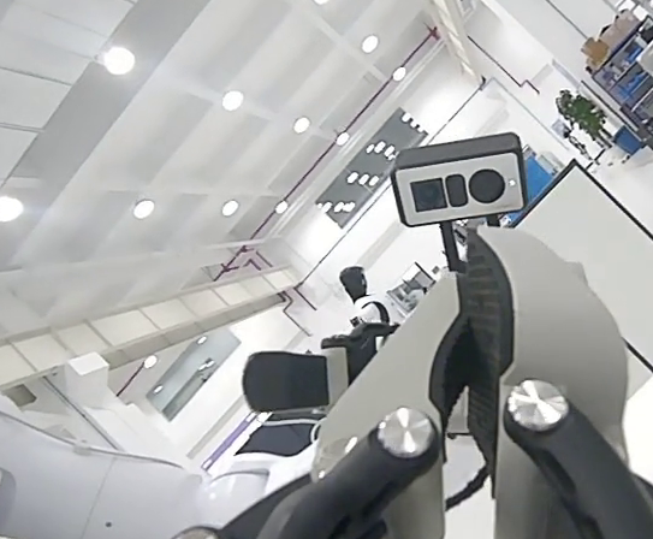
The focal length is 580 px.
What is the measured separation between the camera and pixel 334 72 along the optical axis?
6148 mm

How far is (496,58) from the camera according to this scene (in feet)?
20.56

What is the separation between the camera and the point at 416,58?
6580 millimetres

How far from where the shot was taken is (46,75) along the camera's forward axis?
148.97 inches

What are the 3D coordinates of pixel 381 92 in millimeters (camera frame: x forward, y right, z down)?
(6712, 693, -2098)

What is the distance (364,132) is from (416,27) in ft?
4.45

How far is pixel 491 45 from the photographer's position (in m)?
6.29

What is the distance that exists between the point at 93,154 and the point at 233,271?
2.72 meters

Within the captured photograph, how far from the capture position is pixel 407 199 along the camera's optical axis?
0.937ft

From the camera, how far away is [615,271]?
2.17 metres

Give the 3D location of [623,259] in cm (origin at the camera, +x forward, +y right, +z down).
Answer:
(215.4, 120.7, -5.1)

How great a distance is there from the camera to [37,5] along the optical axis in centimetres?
341.7

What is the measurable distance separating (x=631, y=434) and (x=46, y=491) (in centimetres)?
55.5

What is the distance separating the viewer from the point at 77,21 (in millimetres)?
3659

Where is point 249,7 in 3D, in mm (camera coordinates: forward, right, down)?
(4702, -574, -2086)
